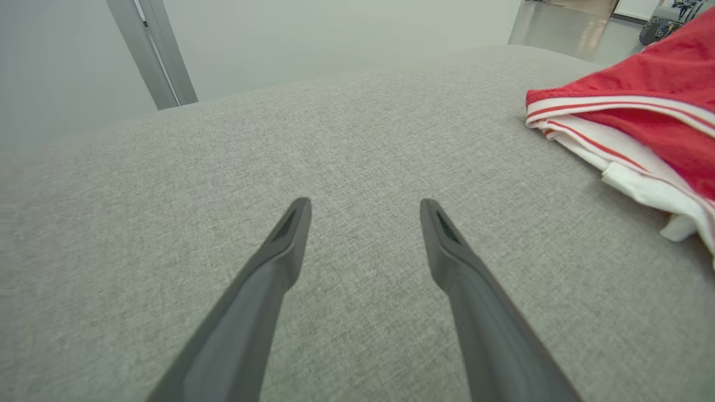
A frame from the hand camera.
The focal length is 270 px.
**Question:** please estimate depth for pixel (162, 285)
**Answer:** Approx. 5 in.

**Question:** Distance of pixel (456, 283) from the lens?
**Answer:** Approx. 3 in.

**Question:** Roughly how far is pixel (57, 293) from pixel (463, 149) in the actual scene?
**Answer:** Approx. 9 in.

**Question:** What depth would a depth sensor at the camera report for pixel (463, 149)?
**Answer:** Approx. 8 in.

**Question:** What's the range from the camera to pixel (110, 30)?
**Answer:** Approx. 16 in.

